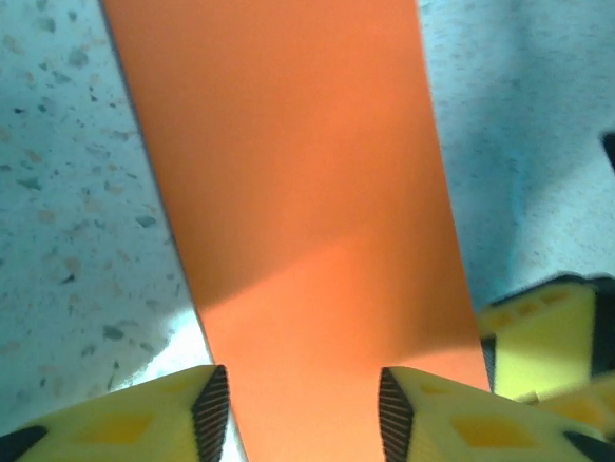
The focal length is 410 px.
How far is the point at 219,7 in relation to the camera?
94 millimetres

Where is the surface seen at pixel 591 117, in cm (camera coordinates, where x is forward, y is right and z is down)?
(25.2, 17.2, -6.9)

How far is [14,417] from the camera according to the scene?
82 millimetres

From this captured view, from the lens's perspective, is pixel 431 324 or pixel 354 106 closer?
pixel 354 106

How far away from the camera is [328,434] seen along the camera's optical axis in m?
0.143

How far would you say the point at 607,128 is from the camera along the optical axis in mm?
272

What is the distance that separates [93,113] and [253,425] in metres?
0.096

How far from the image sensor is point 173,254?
98 millimetres

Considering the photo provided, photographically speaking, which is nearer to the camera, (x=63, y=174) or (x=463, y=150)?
(x=63, y=174)

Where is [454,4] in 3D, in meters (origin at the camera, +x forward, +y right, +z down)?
(0.149, 0.053, -0.082)

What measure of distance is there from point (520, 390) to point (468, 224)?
0.071 m

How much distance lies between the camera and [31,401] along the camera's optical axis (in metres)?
0.083

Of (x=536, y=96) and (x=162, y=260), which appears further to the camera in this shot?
(x=536, y=96)

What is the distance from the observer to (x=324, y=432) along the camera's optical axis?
142 mm

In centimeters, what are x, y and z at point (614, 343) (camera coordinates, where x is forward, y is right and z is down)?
(15.9, 11.8, 4.3)

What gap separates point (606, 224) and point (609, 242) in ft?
0.070

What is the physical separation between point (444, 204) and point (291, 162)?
0.238 feet

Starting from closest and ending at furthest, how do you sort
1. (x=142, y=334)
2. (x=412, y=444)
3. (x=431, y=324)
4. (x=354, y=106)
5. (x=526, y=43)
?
1. (x=412, y=444)
2. (x=142, y=334)
3. (x=354, y=106)
4. (x=431, y=324)
5. (x=526, y=43)

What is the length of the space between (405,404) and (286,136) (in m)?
0.072

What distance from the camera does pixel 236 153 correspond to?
0.340 feet

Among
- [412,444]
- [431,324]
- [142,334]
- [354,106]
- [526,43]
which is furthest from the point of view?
[526,43]

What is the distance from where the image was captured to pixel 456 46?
15.4cm

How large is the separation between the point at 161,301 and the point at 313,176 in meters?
0.054
